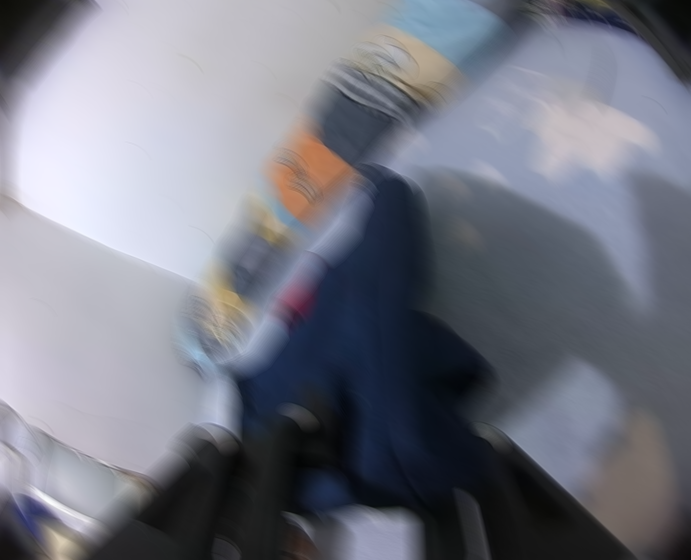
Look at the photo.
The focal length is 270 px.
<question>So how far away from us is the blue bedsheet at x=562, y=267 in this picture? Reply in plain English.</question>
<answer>The camera depth at the blue bedsheet at x=562, y=267 is 5.5 inches.</answer>
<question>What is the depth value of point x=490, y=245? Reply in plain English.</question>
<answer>In this image, the depth of point x=490, y=245 is roughly 7.9 inches.</answer>
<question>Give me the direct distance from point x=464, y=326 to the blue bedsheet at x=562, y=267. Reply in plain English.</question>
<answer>The segment joining point x=464, y=326 and the blue bedsheet at x=562, y=267 has a length of 3.6 inches.</answer>
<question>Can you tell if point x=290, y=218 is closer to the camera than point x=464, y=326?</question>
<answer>no</answer>
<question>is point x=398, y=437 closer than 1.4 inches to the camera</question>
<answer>no</answer>
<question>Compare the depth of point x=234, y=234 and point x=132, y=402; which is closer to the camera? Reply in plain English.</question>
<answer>In the comparison between point x=234, y=234 and point x=132, y=402, the closer to the camera is point x=132, y=402.</answer>
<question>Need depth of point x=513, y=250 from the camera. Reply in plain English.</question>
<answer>The distance from the camera to point x=513, y=250 is 7.1 inches.</answer>
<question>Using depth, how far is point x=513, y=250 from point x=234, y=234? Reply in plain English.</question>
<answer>Point x=513, y=250 and point x=234, y=234 are 47.7 inches apart.</answer>
